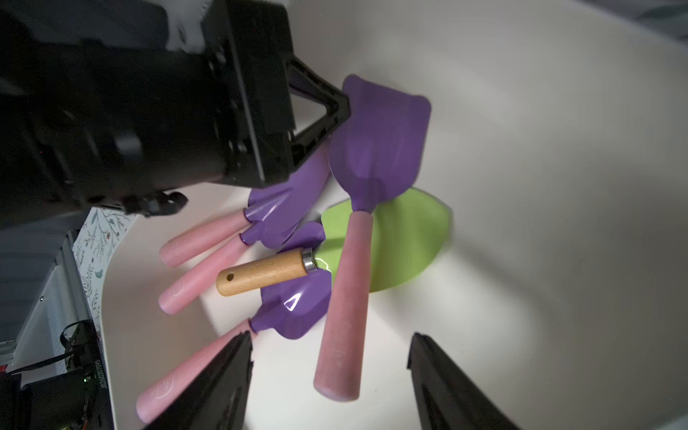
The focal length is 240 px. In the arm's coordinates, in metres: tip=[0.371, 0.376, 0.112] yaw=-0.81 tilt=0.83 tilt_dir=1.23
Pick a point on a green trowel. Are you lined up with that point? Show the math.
Green trowel: pixel (405, 238)
Spot straight below the gripper: (366, 330)
Error right in the picture: about 0.016 m
Error up in the picture: about 0.051 m
Picture right, in the arm's axes = (cos(yaw), sin(yaw)) = (cos(-0.81), sin(-0.81)) = (0.689, -0.724)
Picture up, in the arm's axes = (-sin(yaw), cos(yaw)) = (0.724, 0.689)
Move = error right * picture right + error up * picture up = 0.016 * (0.689, -0.724) + 0.051 * (0.724, 0.689) = (0.048, 0.024) m
New position = tip + move = (0.371, 0.376) + (0.048, 0.024) = (0.419, 0.400) m
Length of the move = sqrt(0.048^2 + 0.024^2) = 0.054 m
Lined up (within 0.02 m)? 0.054 >= 0.02, so no
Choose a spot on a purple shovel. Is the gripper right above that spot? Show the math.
Purple shovel: pixel (348, 290)
Spot straight below the gripper: (366, 330)
Error right in the picture: about -0.010 m
Error up in the picture: about 0.019 m
Picture right, in the arm's axes = (cos(yaw), sin(yaw)) = (cos(-0.81), sin(-0.81)) = (0.689, -0.724)
Picture up, in the arm's axes = (-sin(yaw), cos(yaw)) = (0.724, 0.689)
Move = error right * picture right + error up * picture up = -0.010 * (0.689, -0.724) + 0.019 * (0.724, 0.689) = (0.007, 0.020) m
New position = tip + move = (0.371, 0.376) + (0.007, 0.020) = (0.378, 0.396) m
Length of the move = sqrt(0.007^2 + 0.020^2) = 0.021 m
Lined up (within 0.02 m)? 0.021 >= 0.02, so no
